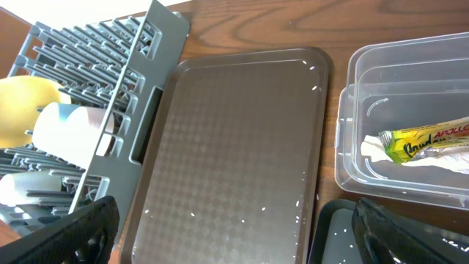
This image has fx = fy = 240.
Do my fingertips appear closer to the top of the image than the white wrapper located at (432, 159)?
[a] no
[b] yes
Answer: a
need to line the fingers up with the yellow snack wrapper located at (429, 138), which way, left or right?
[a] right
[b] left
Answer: a
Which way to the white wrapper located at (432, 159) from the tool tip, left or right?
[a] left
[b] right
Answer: b
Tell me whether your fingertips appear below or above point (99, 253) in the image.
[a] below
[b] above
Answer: b
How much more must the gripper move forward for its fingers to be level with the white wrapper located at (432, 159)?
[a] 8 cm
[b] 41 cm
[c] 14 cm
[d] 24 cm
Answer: c
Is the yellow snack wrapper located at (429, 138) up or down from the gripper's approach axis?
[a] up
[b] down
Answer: b
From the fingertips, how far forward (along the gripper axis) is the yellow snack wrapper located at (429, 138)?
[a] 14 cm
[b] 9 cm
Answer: a
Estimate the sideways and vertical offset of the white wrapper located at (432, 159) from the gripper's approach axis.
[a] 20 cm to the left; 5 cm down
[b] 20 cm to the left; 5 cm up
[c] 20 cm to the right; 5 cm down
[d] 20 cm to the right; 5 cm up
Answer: c
